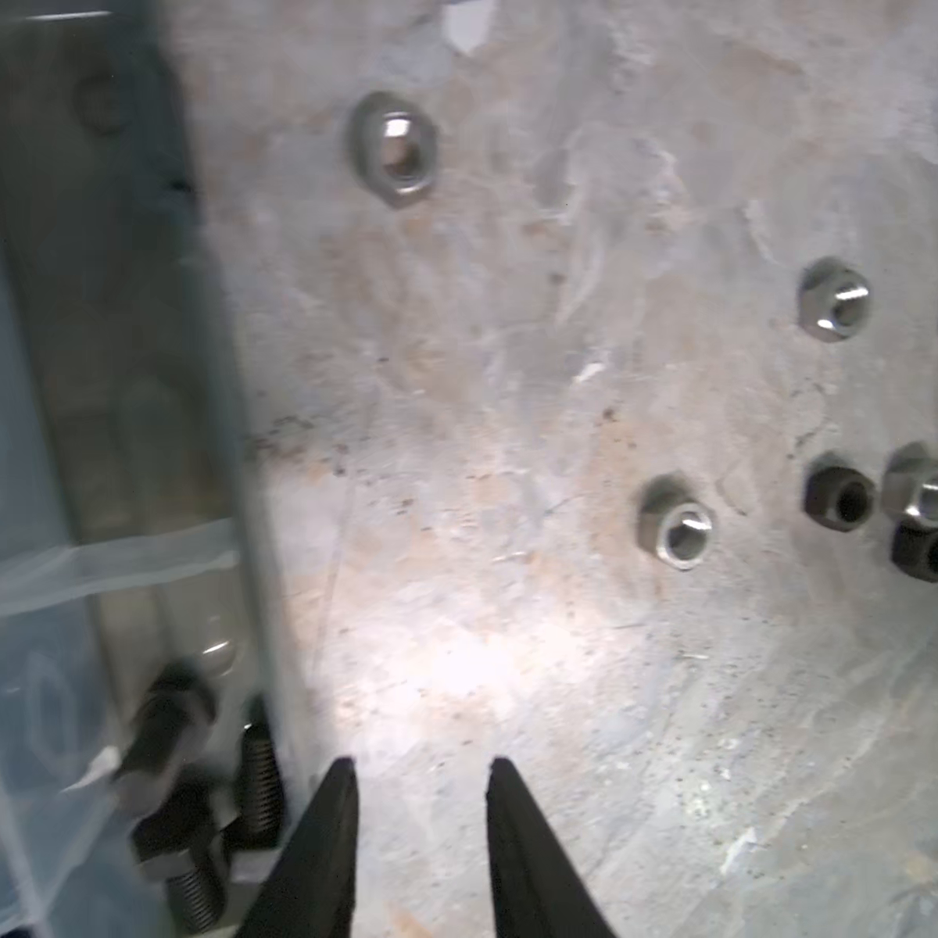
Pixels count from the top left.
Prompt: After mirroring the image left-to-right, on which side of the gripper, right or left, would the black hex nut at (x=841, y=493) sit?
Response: left

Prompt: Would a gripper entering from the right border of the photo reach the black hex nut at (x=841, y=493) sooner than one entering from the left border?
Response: yes

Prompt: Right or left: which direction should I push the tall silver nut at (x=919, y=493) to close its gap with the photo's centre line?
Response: left

